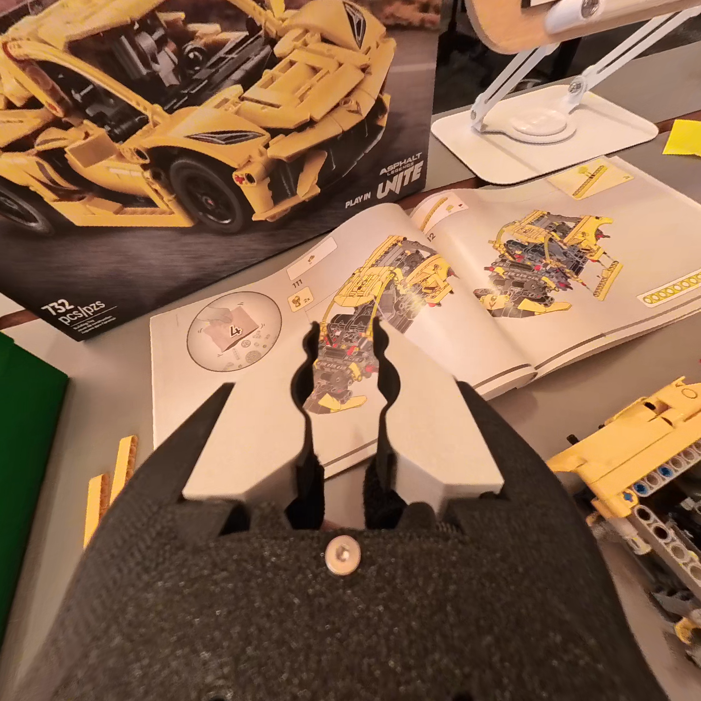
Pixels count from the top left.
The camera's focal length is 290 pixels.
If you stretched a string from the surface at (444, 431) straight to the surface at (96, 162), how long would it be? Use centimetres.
26.1 centimetres
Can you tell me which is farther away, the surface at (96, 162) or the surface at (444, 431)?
The surface at (96, 162)
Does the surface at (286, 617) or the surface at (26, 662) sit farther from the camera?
The surface at (26, 662)
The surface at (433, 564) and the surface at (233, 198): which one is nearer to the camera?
The surface at (433, 564)
